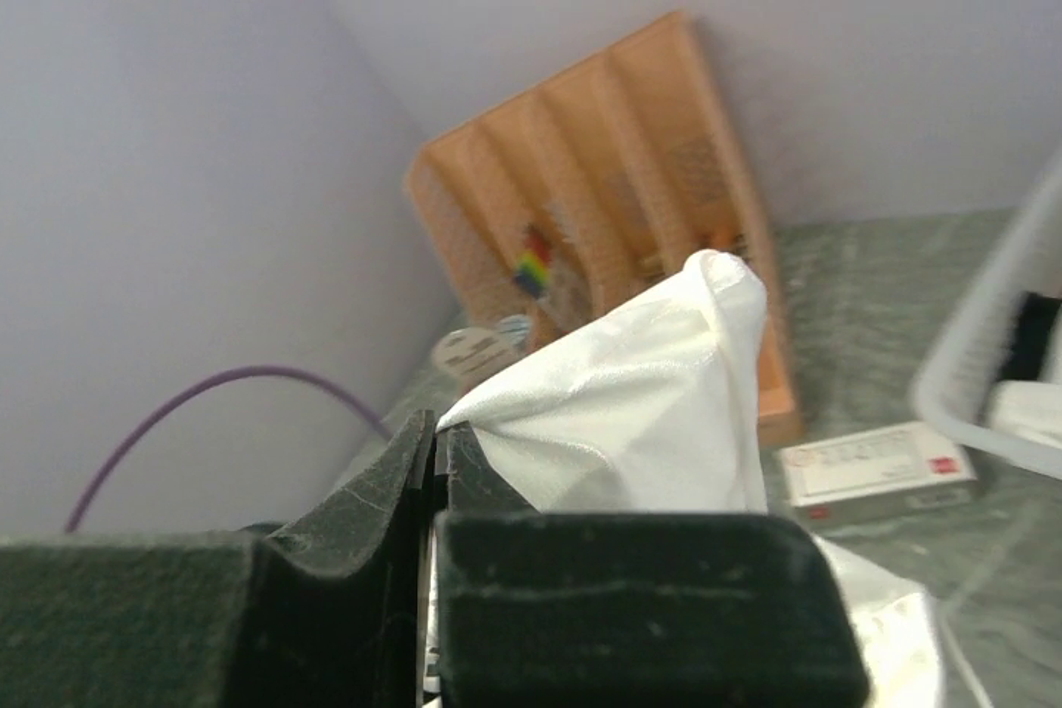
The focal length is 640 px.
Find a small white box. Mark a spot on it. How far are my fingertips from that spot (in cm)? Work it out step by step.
Where the fingertips would meet: at (439, 431), depth ≈ 14.9 cm
Small white box: at (893, 471), depth ≈ 44.8 cm
Forward = object depth - fingertip depth = 44.8 - 14.9 = 29.9 cm
Right of the fingertips ≈ 30.9 cm
Down from the fingertips ≈ 6.6 cm
Total distance = √(forward² + right² + down²) = √(29.9² + 30.9² + 6.6²) = 43.5 cm
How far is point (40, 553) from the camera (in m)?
0.033
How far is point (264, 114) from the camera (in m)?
0.826
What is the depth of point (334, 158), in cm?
89.4
